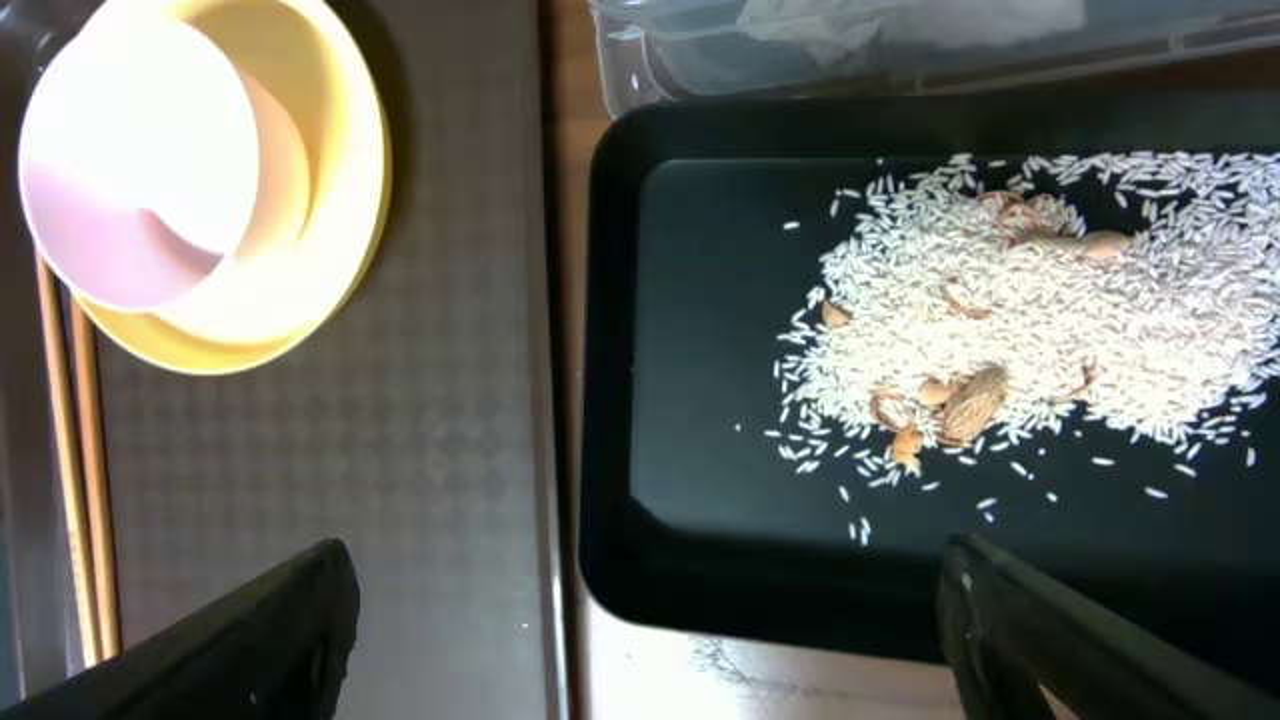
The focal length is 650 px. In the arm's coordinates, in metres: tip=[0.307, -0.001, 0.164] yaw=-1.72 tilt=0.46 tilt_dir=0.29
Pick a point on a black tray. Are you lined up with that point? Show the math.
Black tray: pixel (717, 553)
Spot straight below the gripper: (724, 439)
Offset right in the image ≈ -0.003 m
Offset up in the image ≈ -0.047 m
Image right, in the arm's axes = (cos(yaw), sin(yaw)) = (cos(-1.72), sin(-1.72)) = (-0.149, -0.989)
Image up, in the arm's axes = (-sin(yaw), cos(yaw)) = (0.989, -0.149)
Move = offset right * image right + offset up * image up = -0.003 * (-0.149, -0.989) + (-0.047) * (0.989, -0.149) = (-0.046, 0.010) m
Target = tip + move = (0.307, -0.001) + (-0.046, 0.010) = (0.261, 0.009) m
Length of the move = sqrt((-0.046)^2 + 0.010^2) = 0.047 m
Lined up (within 0.02 m)? 0.047 >= 0.02, so no
